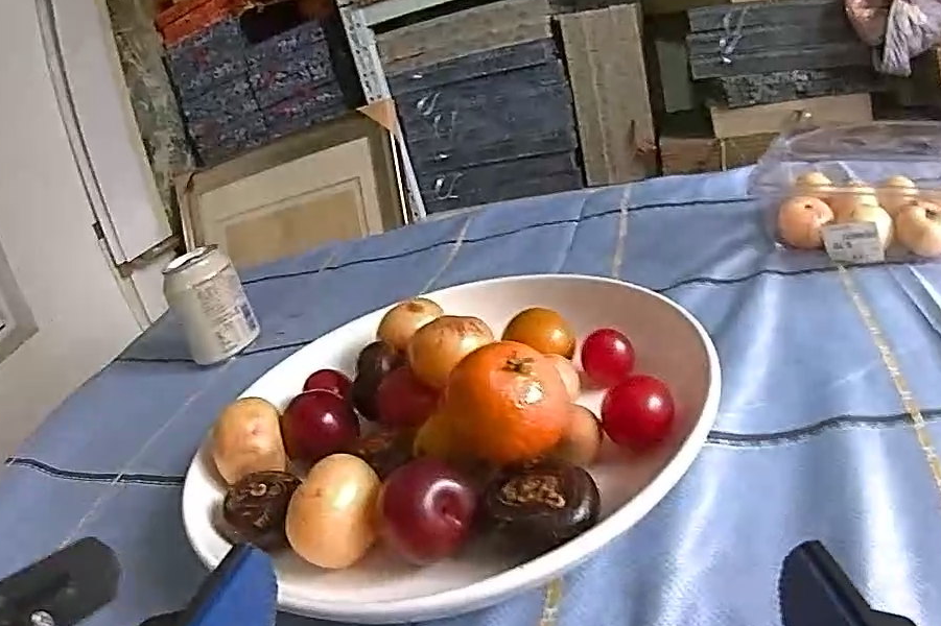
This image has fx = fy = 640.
What's the minimum gripper opening that fits around the tangerine at (503, 400) in millimeters? A rough figure will do. Just the number.
45

Work out how far the tangerine at (503, 400) is from the white bowl at (660, 315). (Unit: millimeters) A rough figure will do. Just the number.
127

distance from camera to the drink can in millimeters? A rough figure will do. Just the number.
460

